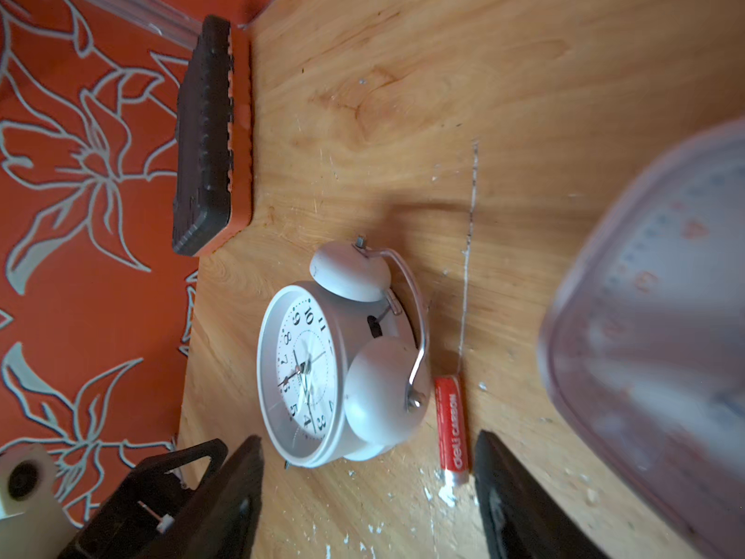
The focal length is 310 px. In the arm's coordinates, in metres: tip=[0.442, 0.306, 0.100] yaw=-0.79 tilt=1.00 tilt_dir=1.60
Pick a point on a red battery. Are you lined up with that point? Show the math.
Red battery: pixel (448, 394)
Where the gripper would land if lowered vertically: (502, 406)
Gap right in the picture ≈ -0.022 m
Gap up in the picture ≈ 0.002 m
Picture right, in the arm's axes = (cos(yaw), sin(yaw)) = (cos(-0.79), sin(-0.79)) = (0.704, -0.710)
Picture up, in the arm's axes = (-sin(yaw), cos(yaw)) = (0.710, 0.704)
Move = gap right · picture right + gap up · picture up = -0.022 · (0.704, -0.710) + 0.002 · (0.710, 0.704) = (-0.014, 0.017) m
New position = tip + move = (0.442, 0.306) + (-0.014, 0.017) = (0.428, 0.323) m
Distance to move = √((-0.014)² + 0.017²) = 0.022 m
Lined up (within 0.02 m)? 0.022 ≥ 0.02, so no
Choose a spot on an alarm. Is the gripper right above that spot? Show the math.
Alarm: pixel (342, 362)
Where the gripper would land if lowered vertically: (502, 406)
Gap right in the picture ≈ -0.055 m
Gap up in the picture ≈ 0.018 m
Picture right, in the arm's axes = (cos(yaw), sin(yaw)) = (cos(-0.79), sin(-0.79)) = (0.704, -0.710)
Picture up, in the arm's axes = (-sin(yaw), cos(yaw)) = (0.710, 0.704)
Move = gap right · picture right + gap up · picture up = -0.055 · (0.704, -0.710) + 0.018 · (0.710, 0.704) = (-0.026, 0.052) m
New position = tip + move = (0.442, 0.306) + (-0.026, 0.052) = (0.416, 0.358) m
Distance to move = √((-0.026)² + 0.052²) = 0.058 m
Lined up (within 0.02 m)? 0.058 ≥ 0.02, so no
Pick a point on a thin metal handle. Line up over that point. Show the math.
Thin metal handle: pixel (414, 398)
Where the gripper would land if lowered vertically: (502, 406)
Gap right in the picture ≈ -0.025 m
Gap up in the picture ≈ 0.003 m
Picture right, in the arm's axes = (cos(yaw), sin(yaw)) = (cos(-0.79), sin(-0.79)) = (0.704, -0.710)
Picture up, in the arm's axes = (-sin(yaw), cos(yaw)) = (0.710, 0.704)
Move = gap right · picture right + gap up · picture up = -0.025 · (0.704, -0.710) + 0.003 · (0.710, 0.704) = (-0.015, 0.020) m
New position = tip + move = (0.442, 0.306) + (-0.015, 0.020) = (0.427, 0.326) m
Distance to move = √((-0.015)² + 0.020²) = 0.025 m
Lined up before the move (within 0.02 m)? 0.025 ≥ 0.02, so no
